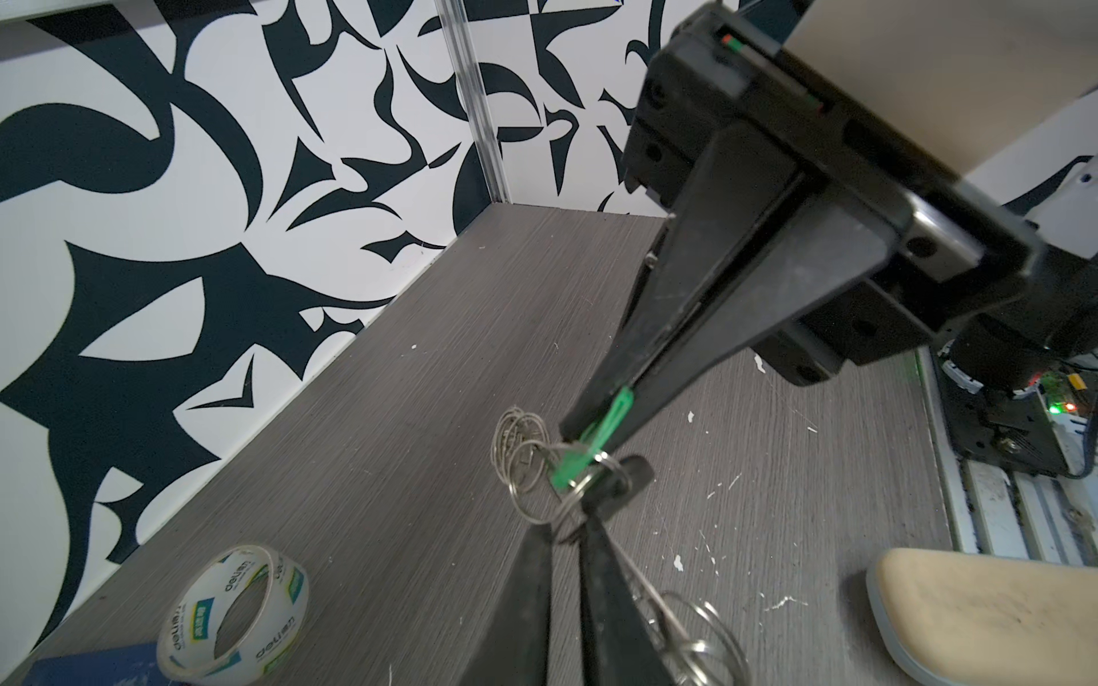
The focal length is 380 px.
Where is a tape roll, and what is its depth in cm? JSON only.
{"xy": [246, 565], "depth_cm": 34.7}
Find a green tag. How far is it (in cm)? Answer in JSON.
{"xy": [596, 434], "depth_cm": 8.4}
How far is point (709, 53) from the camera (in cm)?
9.2
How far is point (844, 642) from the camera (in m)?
0.270
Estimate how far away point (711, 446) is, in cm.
38.4
